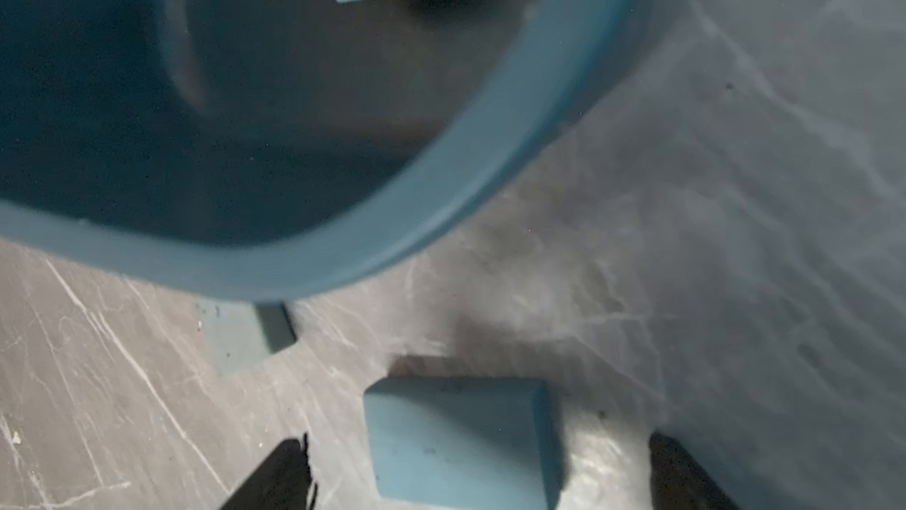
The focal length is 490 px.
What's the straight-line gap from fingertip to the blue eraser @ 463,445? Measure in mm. 12 mm from the fingertips.
